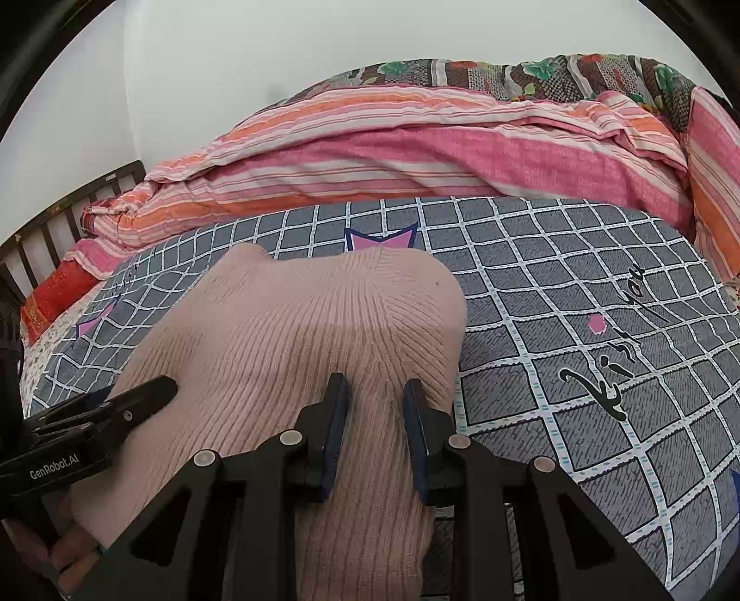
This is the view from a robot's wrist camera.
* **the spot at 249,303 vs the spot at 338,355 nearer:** the spot at 338,355
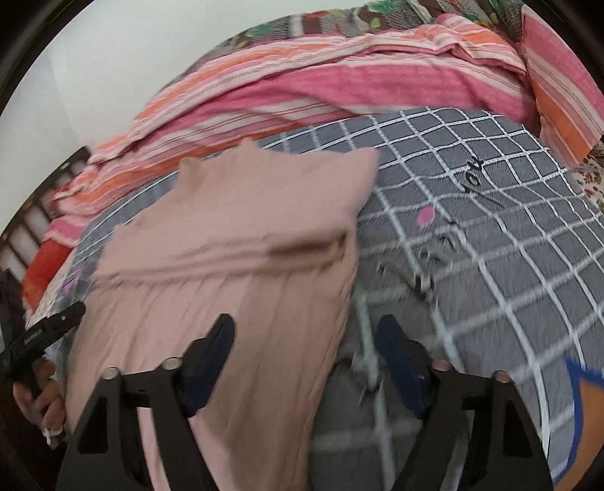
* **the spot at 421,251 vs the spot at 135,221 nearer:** the spot at 421,251
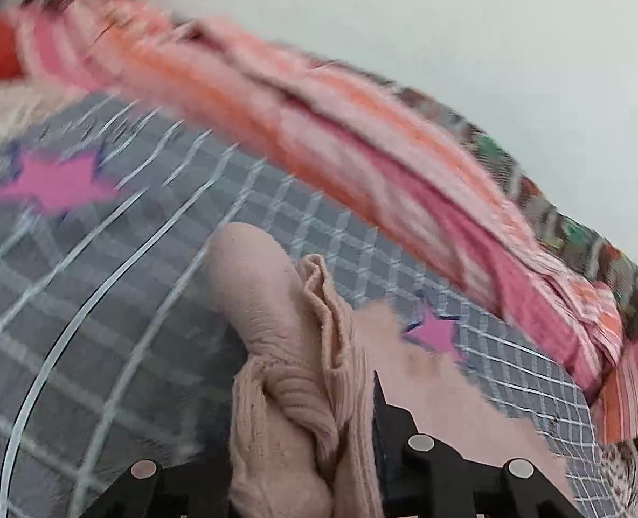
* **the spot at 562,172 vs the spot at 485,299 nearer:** the spot at 485,299
